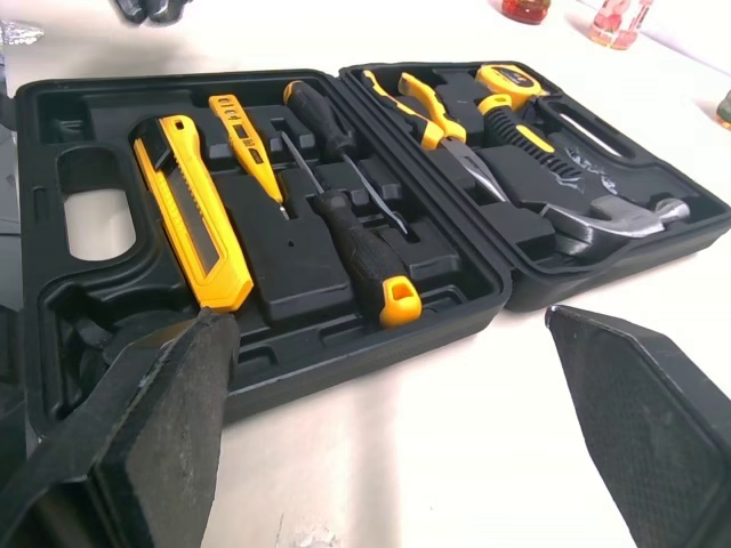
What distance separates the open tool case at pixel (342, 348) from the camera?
around 174 millimeters
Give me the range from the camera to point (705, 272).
around 279 millimeters
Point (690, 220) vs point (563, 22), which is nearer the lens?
point (690, 220)
